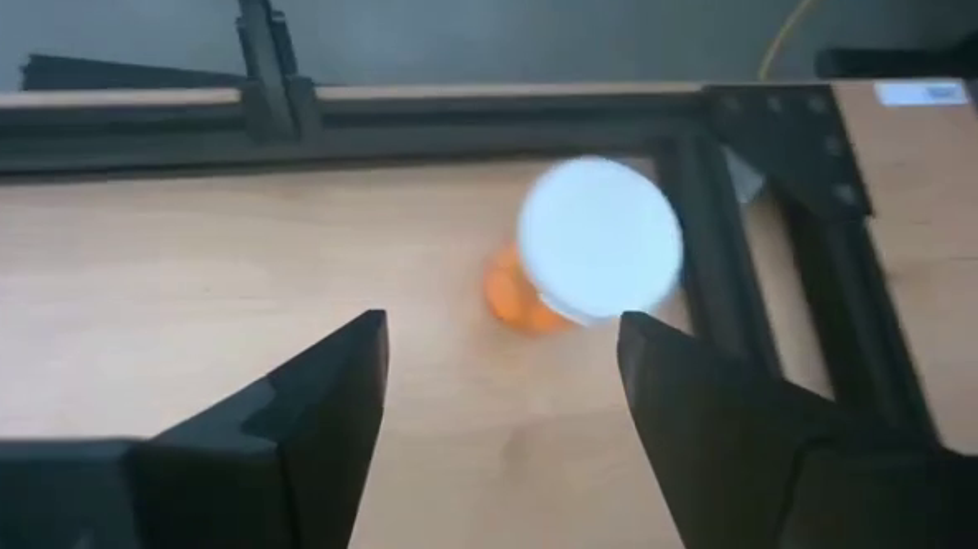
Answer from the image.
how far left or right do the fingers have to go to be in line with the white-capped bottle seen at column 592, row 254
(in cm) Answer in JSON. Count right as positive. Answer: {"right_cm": 3}
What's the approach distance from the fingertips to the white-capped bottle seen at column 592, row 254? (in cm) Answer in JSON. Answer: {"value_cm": 4}
